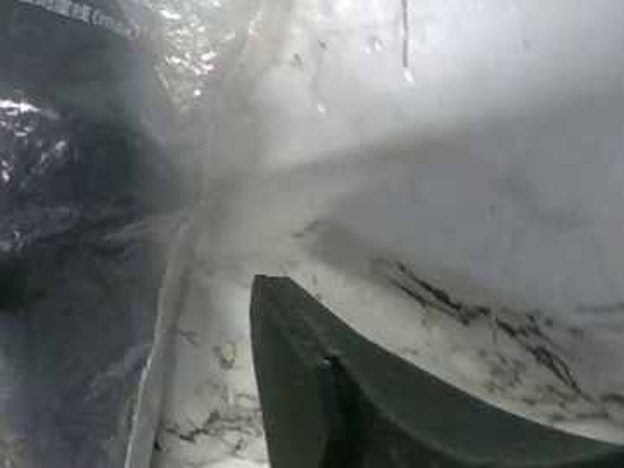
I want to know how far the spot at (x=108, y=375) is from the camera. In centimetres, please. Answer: The depth is 15.6 centimetres.
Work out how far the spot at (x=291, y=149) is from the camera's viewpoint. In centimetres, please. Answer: Roughly 15.4 centimetres.
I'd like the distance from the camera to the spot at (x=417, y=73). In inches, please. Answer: It's about 5.3 inches away.
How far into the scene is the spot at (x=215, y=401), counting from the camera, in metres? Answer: The depth is 0.194 metres.
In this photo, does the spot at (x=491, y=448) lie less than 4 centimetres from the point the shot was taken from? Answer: No.
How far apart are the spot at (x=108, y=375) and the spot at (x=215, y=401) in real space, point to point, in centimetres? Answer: ~4.4 centimetres
